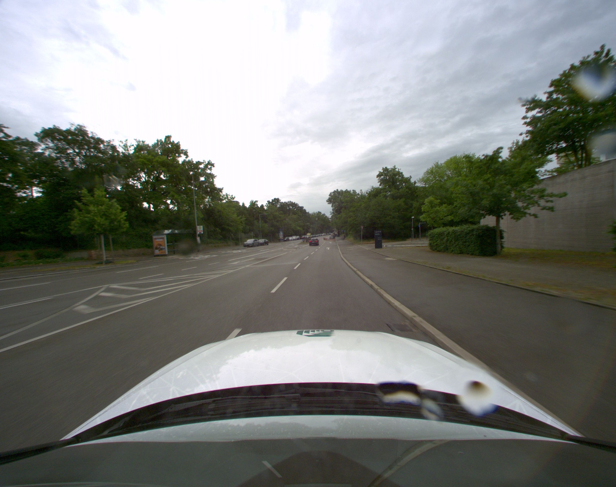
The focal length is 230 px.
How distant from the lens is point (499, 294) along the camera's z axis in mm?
5348

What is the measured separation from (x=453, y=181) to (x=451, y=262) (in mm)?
6189

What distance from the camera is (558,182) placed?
13401 millimetres

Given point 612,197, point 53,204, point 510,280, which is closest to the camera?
point 510,280

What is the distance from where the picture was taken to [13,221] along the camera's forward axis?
20.2 meters

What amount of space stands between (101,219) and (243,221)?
45.9 m

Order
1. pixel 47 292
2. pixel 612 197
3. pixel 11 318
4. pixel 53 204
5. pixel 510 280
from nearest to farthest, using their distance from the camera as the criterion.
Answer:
pixel 11 318 < pixel 510 280 < pixel 47 292 < pixel 612 197 < pixel 53 204

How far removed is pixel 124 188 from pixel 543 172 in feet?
140

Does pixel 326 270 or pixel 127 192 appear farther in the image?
pixel 127 192

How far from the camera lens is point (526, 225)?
1623 cm

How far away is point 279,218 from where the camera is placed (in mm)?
74672

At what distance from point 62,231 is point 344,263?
1073 inches

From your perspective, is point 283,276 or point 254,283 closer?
point 254,283

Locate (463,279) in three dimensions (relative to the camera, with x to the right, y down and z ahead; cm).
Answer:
(479, 118, 732)

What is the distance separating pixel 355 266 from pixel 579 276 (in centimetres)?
819

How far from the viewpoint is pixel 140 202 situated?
2645 cm

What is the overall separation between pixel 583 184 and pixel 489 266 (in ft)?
27.5

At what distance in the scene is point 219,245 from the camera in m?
45.2

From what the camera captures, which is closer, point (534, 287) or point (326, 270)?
point (534, 287)

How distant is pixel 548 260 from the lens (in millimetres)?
9550

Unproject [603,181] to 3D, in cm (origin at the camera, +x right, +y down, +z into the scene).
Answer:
(1390, -284, 1102)

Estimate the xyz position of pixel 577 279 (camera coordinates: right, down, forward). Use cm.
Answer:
(699, 97, 609)

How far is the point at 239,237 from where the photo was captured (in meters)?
53.8
